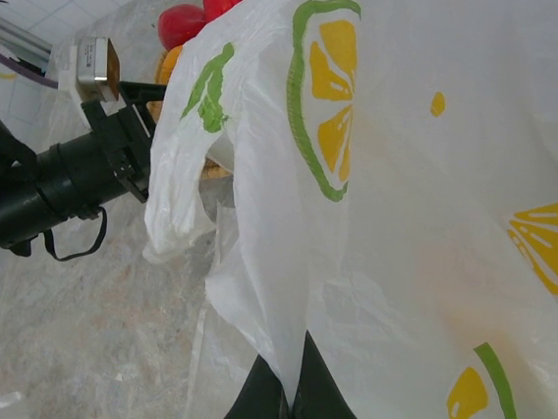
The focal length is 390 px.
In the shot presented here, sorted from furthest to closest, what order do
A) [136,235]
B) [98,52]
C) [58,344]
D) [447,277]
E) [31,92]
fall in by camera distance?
[31,92], [58,344], [136,235], [98,52], [447,277]

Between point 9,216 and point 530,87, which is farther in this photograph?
point 9,216

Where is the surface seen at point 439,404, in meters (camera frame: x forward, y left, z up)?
(0.221, -0.093, -0.113)

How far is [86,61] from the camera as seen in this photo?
0.300 metres

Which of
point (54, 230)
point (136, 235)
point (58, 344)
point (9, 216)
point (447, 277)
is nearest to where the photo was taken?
point (447, 277)

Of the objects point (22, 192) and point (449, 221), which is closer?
point (449, 221)

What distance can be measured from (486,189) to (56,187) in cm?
29.9

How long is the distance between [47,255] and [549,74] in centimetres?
64.6

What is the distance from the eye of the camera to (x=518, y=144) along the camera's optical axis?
0.795 ft

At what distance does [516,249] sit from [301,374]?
21.6cm

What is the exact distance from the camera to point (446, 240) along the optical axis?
0.244 m

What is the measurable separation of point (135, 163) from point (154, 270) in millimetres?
185

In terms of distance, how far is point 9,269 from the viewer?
0.657 meters

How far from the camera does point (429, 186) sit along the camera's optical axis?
0.809 ft

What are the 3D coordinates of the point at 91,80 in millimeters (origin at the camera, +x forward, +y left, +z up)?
(298, 146, 101)

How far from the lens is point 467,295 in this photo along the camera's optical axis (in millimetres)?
236

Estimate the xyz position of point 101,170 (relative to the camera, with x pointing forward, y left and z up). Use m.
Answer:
(0.284, 0.131, 0.029)

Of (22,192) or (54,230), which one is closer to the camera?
(22,192)

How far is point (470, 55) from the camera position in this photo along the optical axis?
0.254 m

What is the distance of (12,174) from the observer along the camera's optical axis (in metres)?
0.271

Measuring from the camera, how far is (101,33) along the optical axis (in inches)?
25.64

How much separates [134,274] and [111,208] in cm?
11.1
